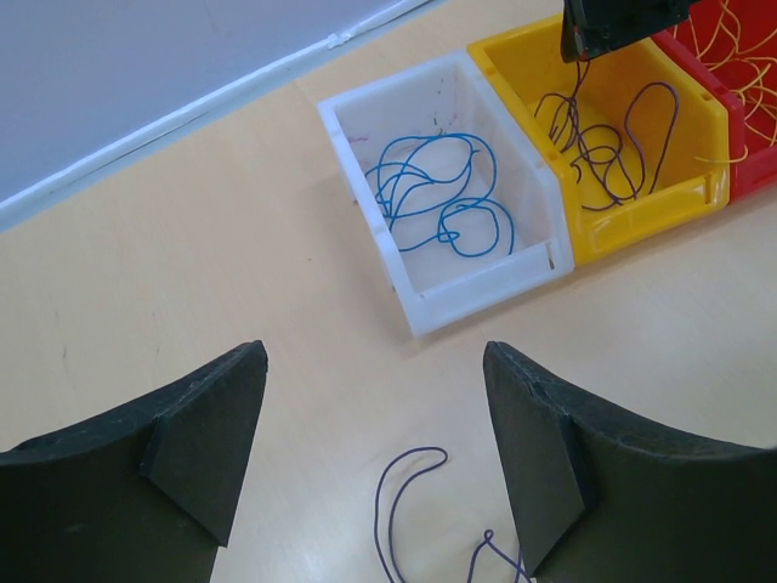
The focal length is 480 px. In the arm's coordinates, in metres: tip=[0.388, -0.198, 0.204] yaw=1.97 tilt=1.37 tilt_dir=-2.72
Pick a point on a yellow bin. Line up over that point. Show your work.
Yellow bin: pixel (522, 63)
Spot straight below the gripper: (421, 453)
Error right in the image ~ 0.097 m
Error up in the image ~ 0.284 m
Image right, in the arm's axes = (cos(yaw), sin(yaw)) = (cos(1.97), sin(1.97)) = (-0.389, 0.921)
Image up, in the arm's axes = (-sin(yaw), cos(yaw)) = (-0.921, -0.389)
Move = error right * image right + error up * image up = 0.097 * (-0.389, 0.921) + 0.284 * (-0.921, -0.389) = (-0.299, -0.021) m
Target = tip + move = (0.388, -0.198) + (-0.299, -0.021) = (0.089, -0.219) m
Distance to move = sqrt((-0.299)**2 + (-0.021)**2) = 0.300 m
Already lined up (within 0.02 m)? 0.300 >= 0.02, so no
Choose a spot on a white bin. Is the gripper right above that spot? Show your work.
White bin: pixel (443, 96)
Spot straight below the gripper: (421, 453)
Error right in the image ~ 0.033 m
Error up in the image ~ 0.260 m
Image right, in the arm's axes = (cos(yaw), sin(yaw)) = (cos(1.97), sin(1.97)) = (-0.389, 0.921)
Image up, in the arm's axes = (-sin(yaw), cos(yaw)) = (-0.921, -0.389)
Move = error right * image right + error up * image up = 0.033 * (-0.389, 0.921) + 0.260 * (-0.921, -0.389) = (-0.252, -0.071) m
Target = tip + move = (0.388, -0.198) + (-0.252, -0.071) = (0.136, -0.269) m
Distance to move = sqrt((-0.252)**2 + (-0.071)**2) = 0.262 m
Lined up (within 0.02 m)? 0.262 >= 0.02, so no
